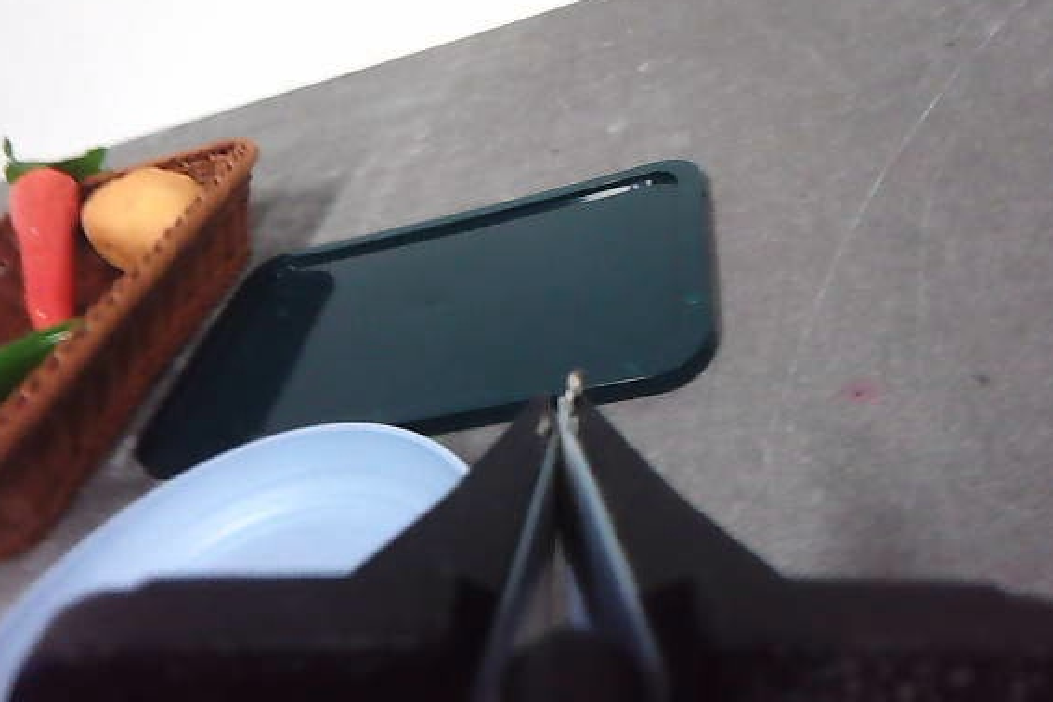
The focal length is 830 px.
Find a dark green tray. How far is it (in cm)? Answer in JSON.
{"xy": [429, 325], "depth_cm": 38.6}
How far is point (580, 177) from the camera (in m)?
0.464
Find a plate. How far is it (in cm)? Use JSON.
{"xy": [303, 502], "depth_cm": 31.8}
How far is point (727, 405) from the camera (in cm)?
29.3
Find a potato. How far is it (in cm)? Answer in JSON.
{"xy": [138, 205], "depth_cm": 47.5}
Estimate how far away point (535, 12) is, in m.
0.744
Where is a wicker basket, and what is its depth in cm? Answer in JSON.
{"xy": [17, 470], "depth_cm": 33.8}
